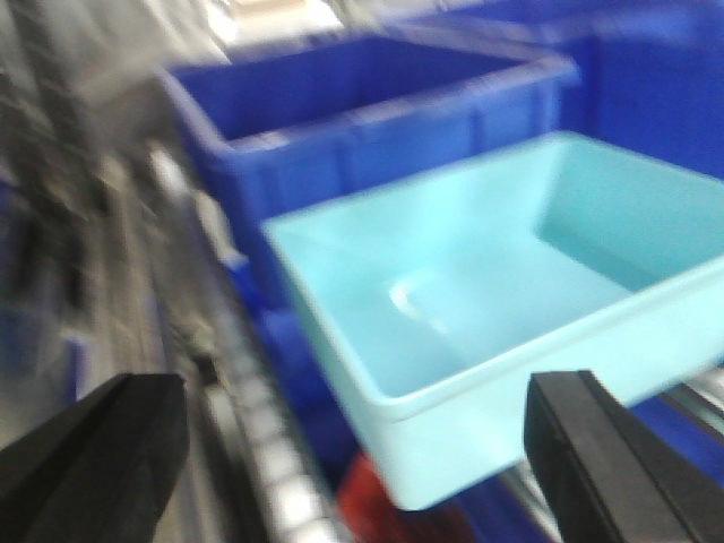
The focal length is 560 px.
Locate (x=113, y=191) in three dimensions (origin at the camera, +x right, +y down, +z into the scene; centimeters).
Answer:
(-35.7, -8.3, 85.4)

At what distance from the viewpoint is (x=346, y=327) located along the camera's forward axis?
19.27 inches

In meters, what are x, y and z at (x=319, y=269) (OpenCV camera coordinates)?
(-0.026, 0.021, 0.505)

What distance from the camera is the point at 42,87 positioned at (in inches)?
31.22

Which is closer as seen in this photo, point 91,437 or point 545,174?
point 91,437

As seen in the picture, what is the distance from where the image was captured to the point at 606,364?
342 millimetres

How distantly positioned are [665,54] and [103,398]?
2.025 feet

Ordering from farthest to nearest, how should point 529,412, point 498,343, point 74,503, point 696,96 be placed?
point 696,96 → point 498,343 → point 529,412 → point 74,503

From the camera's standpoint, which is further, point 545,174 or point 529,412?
point 545,174

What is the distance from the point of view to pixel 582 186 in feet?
1.762

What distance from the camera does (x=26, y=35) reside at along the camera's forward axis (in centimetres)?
77.6

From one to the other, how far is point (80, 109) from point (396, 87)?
0.470 m

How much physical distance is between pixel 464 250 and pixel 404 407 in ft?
0.957

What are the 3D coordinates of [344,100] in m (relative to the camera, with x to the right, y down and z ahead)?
(-0.007, -0.238, 0.909)

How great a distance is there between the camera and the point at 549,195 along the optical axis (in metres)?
0.562

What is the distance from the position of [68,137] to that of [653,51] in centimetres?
76.0

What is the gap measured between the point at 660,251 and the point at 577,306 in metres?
0.082

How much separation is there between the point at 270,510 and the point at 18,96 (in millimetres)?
686

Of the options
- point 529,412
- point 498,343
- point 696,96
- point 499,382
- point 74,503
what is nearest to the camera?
point 74,503

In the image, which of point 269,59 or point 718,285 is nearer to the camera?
point 718,285

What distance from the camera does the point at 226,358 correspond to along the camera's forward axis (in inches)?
19.59

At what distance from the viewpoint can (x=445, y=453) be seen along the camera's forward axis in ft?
1.042

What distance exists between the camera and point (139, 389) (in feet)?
0.347
